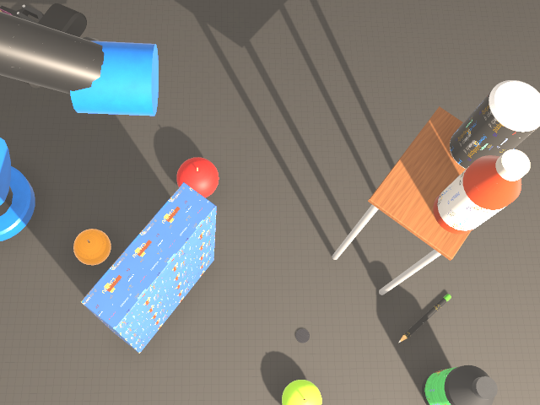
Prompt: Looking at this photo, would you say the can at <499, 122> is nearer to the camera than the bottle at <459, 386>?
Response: yes

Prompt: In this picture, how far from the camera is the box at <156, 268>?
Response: Close to 71.0 centimeters.

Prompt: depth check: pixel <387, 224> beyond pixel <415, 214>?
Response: yes

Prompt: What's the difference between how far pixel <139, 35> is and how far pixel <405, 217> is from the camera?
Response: Around 40.7 centimeters deeper.

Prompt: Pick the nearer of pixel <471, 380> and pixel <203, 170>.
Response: Pixel <471, 380> is closer to the camera.

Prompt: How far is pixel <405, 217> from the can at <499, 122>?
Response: Looks like 15.7 centimeters.

